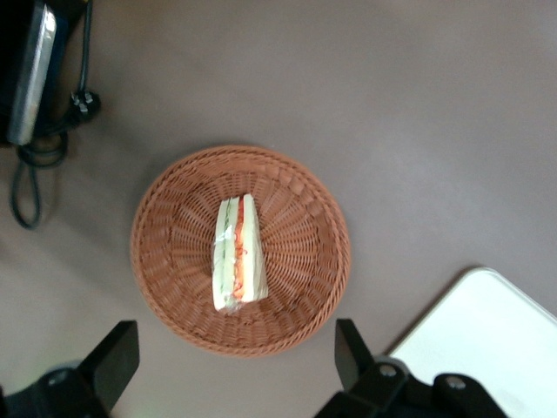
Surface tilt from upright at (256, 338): 39 deg
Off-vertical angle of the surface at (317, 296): 26 deg
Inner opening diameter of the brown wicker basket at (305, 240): 27.6 cm
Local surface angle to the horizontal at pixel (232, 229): 50 deg
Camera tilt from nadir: 11 deg
